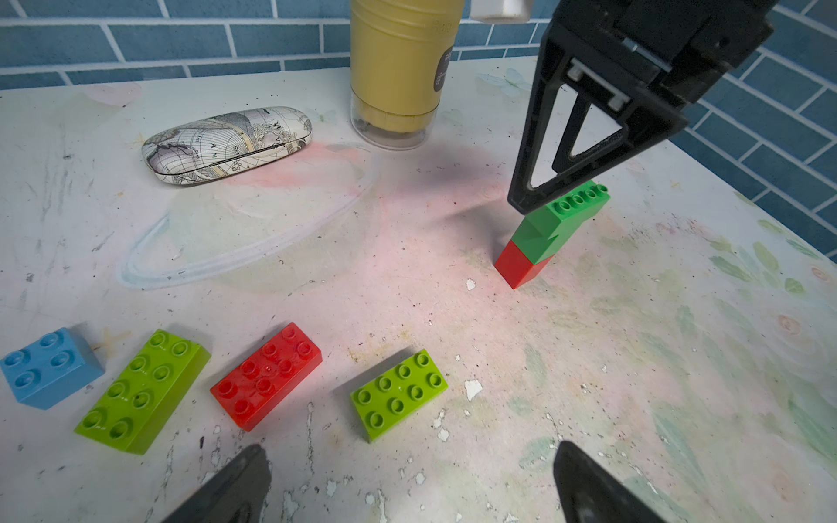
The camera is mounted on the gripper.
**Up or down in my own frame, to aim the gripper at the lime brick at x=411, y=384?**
Down.

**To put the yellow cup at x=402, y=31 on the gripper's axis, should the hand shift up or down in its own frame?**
Up.

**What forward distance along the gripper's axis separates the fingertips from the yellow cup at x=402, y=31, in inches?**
About 10.9 in.

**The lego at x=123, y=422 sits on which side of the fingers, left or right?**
Left.

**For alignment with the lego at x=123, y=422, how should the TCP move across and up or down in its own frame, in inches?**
Left 6.5 in / down 2.2 in.

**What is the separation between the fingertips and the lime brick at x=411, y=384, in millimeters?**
About 113 mm.

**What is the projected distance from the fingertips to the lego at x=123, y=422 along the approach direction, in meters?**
About 0.053 m.

